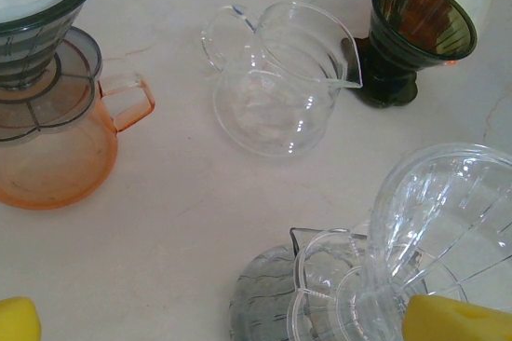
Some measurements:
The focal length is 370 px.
> Seen through the front of a slide of this image, which side holds the grey dripper at (5, 21), right or left?
Left
> Scanning sideways across the image, starting from which edge, left or right, would the orange carafe at (42, 161) turn up later?
Right
> With a depth crop keeping only points closer than some threshold, which of the orange carafe at (42, 161) or the grey dripper at (5, 21) could be kept while the other is removed?
The grey dripper
> If the centre marker had to be moved to sit on the grey dripper at (5, 21), should the marker go right or left?
Left
